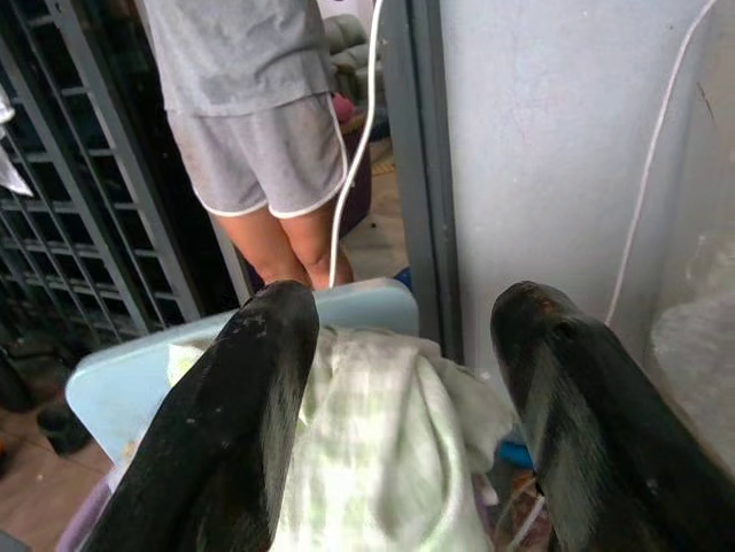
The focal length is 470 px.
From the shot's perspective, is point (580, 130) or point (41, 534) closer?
point (580, 130)

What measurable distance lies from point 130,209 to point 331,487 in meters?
1.131

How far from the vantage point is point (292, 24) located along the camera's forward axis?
804mm

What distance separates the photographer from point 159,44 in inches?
32.64

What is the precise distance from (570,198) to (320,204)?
0.476 metres

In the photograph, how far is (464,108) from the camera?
74.9 centimetres

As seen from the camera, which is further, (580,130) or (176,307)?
(176,307)

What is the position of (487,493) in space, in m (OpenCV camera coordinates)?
(0.083, 0.161, 0.333)

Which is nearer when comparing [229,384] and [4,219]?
[229,384]

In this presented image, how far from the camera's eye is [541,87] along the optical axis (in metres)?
0.688

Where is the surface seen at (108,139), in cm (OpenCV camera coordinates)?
(-61.0, -30.2, 107.2)

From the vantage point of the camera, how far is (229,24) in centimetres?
78.3

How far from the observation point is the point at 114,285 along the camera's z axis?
4.398 ft

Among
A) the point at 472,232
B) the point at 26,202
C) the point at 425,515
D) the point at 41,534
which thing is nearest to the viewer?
the point at 425,515

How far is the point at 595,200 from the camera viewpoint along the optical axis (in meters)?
0.733

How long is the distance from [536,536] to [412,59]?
857 millimetres

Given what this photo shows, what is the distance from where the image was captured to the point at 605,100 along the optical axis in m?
0.659

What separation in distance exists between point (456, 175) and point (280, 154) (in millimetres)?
336

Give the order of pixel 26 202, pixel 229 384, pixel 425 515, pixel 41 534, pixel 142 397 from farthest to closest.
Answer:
pixel 26 202, pixel 41 534, pixel 142 397, pixel 425 515, pixel 229 384

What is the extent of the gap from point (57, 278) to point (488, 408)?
1.522 metres

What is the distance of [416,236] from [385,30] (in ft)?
1.090

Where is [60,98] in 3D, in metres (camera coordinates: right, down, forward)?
(-0.714, -0.393, 1.061)

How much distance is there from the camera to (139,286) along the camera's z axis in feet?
4.313
